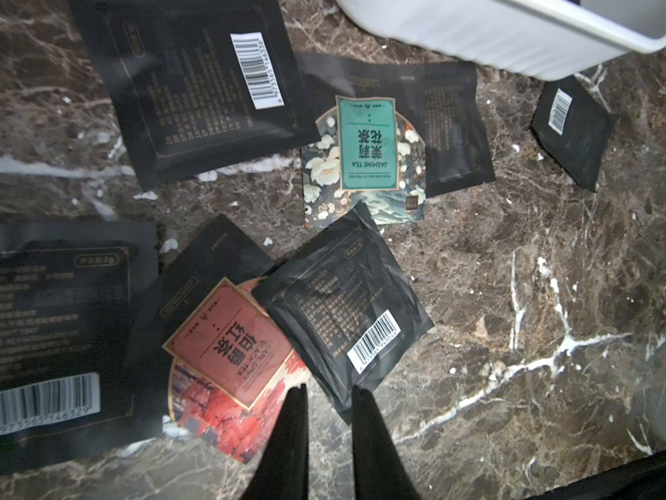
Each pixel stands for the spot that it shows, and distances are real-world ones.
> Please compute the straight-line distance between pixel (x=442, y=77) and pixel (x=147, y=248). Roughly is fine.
193 mm
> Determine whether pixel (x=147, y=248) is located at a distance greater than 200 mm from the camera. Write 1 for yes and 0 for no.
0
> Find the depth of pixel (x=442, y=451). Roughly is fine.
190 mm
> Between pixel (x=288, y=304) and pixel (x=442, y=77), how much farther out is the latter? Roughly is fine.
34 mm
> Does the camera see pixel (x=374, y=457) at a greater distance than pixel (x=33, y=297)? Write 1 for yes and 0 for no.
0
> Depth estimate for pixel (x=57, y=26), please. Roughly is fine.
114 mm
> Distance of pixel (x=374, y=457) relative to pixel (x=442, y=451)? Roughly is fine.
160 mm
